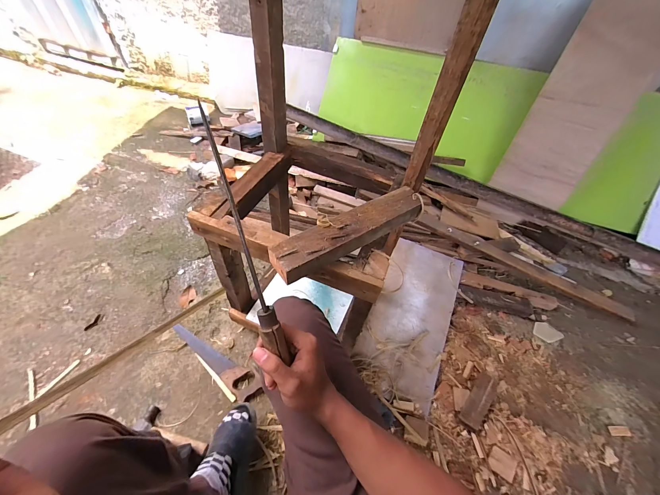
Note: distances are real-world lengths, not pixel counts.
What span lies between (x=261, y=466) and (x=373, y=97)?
161.1cm

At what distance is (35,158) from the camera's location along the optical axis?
61.98 inches

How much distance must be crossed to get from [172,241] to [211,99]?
1292 millimetres

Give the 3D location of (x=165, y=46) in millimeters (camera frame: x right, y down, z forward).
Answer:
(-1161, -1413, 1951)

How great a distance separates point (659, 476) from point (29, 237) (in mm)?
2407

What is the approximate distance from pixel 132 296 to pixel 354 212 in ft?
3.250

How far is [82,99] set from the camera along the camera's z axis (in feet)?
6.689

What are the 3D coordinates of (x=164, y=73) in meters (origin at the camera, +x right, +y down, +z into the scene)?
(-1.244, -1.304, 2.080)

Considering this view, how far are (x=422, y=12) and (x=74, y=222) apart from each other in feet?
6.118

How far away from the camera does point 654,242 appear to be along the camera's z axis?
117.6 cm

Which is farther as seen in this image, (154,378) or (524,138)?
(524,138)

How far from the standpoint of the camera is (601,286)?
45.84 inches

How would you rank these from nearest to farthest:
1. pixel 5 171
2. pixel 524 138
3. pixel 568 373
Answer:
pixel 568 373 → pixel 524 138 → pixel 5 171

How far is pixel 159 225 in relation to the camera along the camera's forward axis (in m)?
1.299

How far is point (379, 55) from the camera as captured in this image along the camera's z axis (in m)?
1.354

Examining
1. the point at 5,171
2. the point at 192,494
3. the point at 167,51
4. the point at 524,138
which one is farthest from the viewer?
the point at 167,51

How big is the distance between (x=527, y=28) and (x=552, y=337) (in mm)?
1248

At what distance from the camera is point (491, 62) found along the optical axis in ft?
4.143

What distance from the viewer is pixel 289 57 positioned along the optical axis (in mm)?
1678

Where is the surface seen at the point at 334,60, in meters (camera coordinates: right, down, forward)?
(0.024, -0.976, 1.451)

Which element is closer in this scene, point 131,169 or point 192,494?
point 192,494

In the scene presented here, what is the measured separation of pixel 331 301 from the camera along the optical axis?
0.932 meters

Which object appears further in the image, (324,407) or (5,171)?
(5,171)
